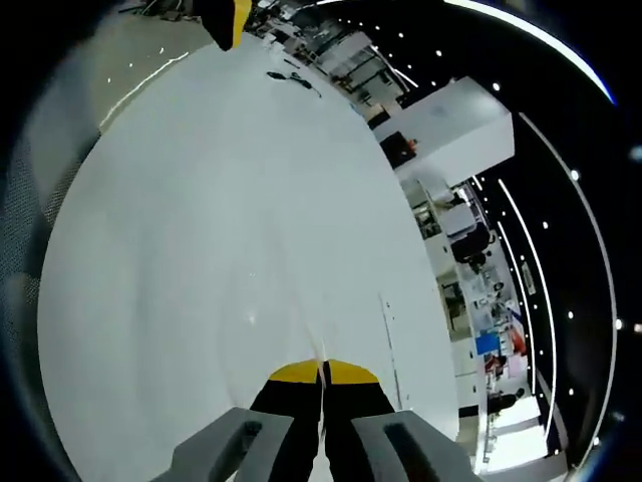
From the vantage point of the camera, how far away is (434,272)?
2.111 m

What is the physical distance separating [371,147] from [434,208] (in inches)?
64.40

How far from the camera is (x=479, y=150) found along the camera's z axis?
6.523ft

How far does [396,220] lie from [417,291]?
0.923 feet

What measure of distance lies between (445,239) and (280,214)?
7.204 ft

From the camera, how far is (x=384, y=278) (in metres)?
0.502

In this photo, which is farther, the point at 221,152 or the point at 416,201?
the point at 416,201

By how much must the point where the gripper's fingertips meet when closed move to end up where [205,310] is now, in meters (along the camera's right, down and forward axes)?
(-0.132, -0.002, 0.064)

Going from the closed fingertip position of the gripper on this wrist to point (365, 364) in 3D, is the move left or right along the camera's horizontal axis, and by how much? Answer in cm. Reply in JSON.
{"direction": "right", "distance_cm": 6.6}

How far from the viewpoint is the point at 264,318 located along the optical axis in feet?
0.788

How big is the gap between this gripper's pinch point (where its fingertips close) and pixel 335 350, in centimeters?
19.3

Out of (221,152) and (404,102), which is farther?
(404,102)

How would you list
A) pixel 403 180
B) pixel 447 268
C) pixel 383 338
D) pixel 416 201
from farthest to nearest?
1. pixel 416 201
2. pixel 403 180
3. pixel 447 268
4. pixel 383 338

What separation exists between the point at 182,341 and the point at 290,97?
743 mm

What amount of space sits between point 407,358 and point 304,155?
551mm

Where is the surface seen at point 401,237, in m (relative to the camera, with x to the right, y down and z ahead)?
(0.290, -0.079, 0.732)

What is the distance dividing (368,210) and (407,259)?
0.234 meters

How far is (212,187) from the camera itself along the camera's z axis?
25.0 centimetres

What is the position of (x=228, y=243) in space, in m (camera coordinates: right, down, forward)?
(-0.115, -0.019, 0.242)

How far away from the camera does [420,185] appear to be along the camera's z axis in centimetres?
231.8

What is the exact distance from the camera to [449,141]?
194.7 centimetres

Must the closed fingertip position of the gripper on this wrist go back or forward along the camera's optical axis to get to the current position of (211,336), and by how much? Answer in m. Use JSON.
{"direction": "forward", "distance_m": 0.058}

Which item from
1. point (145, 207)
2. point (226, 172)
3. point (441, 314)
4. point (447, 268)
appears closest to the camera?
point (145, 207)

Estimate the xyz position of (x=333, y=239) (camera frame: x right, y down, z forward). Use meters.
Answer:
(0.022, -0.038, 0.405)

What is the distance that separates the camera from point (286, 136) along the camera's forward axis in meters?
0.435

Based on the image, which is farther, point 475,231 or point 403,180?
point 403,180

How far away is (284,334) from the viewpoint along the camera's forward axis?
25.1 cm
